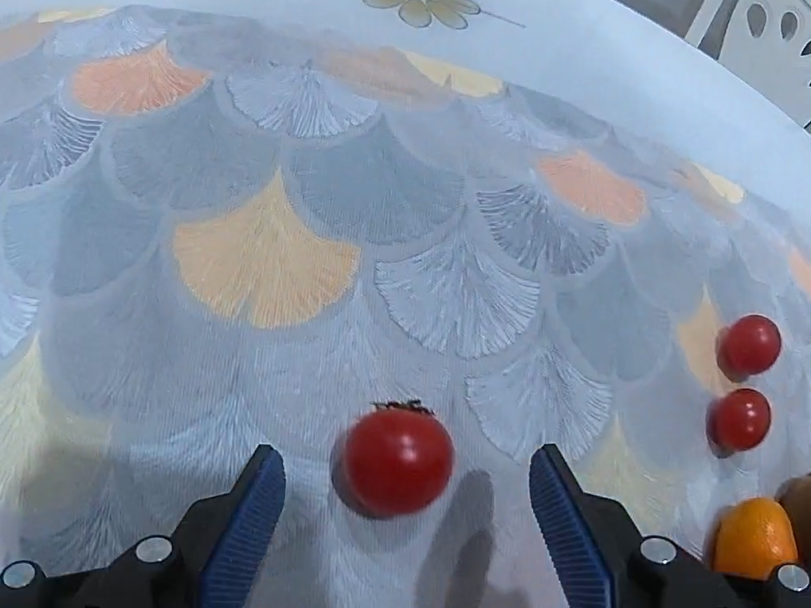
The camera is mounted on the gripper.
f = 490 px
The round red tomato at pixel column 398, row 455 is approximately 0.029m in width.
